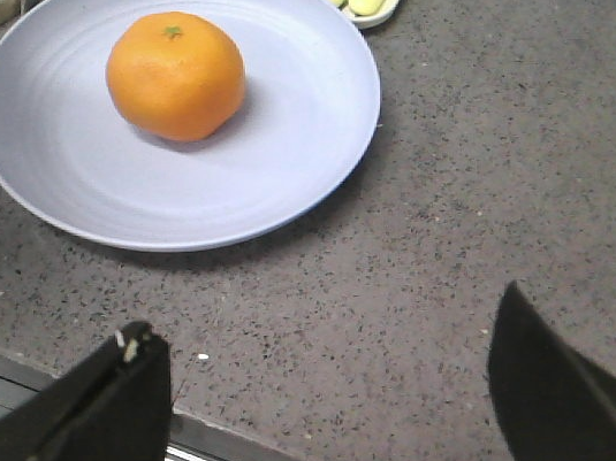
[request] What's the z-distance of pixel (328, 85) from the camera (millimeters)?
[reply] 356 millimeters
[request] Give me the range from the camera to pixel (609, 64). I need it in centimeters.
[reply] 39.7 centimeters
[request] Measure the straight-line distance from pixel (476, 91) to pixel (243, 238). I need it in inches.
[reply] 8.0 inches
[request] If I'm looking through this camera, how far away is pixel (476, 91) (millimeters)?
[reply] 376 millimeters
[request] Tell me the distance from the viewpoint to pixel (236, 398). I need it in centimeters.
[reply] 26.4 centimeters
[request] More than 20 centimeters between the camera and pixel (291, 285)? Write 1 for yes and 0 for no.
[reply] 1
